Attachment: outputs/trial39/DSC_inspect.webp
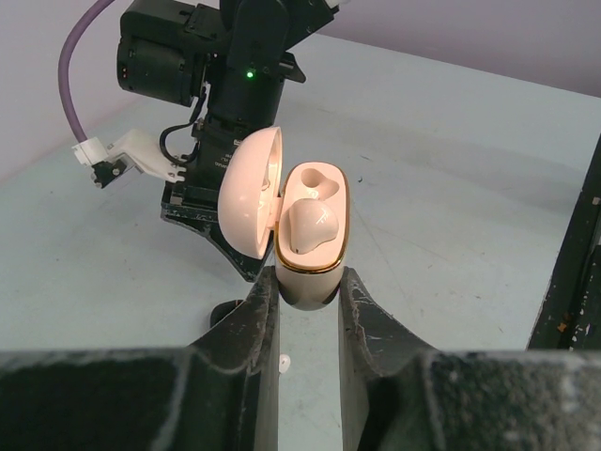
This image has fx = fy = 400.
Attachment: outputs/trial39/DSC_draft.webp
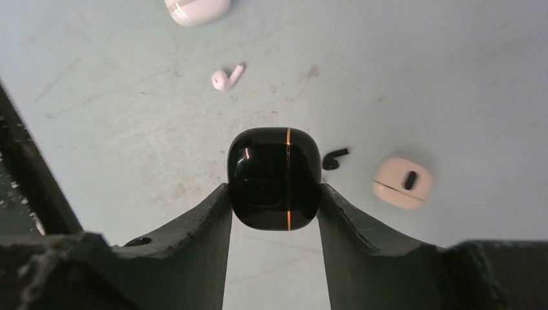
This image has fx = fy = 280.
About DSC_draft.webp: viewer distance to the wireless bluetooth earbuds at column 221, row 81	25 cm
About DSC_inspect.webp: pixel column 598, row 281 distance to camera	40 cm
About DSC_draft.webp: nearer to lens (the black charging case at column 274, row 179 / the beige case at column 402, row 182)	the black charging case
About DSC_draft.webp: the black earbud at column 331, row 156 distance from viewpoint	27 cm
